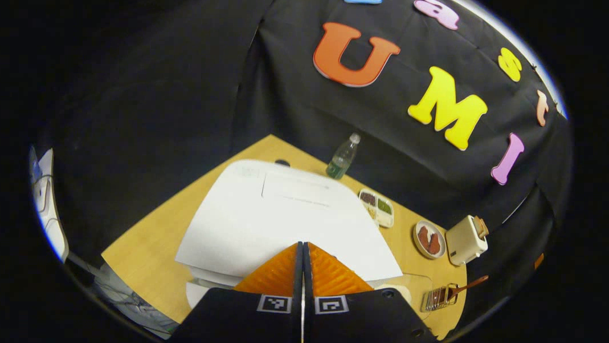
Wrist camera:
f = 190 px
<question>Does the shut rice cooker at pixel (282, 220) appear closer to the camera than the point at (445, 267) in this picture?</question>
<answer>yes</answer>
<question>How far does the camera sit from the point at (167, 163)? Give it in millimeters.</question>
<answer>The camera is 623 millimeters from the point at (167, 163).</answer>
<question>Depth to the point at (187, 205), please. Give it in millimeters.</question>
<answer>That's 348 millimeters.</answer>
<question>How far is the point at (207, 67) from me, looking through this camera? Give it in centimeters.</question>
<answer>Its depth is about 48.6 centimeters.</answer>
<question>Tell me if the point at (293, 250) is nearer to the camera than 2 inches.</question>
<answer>no</answer>
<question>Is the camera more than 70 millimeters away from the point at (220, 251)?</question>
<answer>yes</answer>
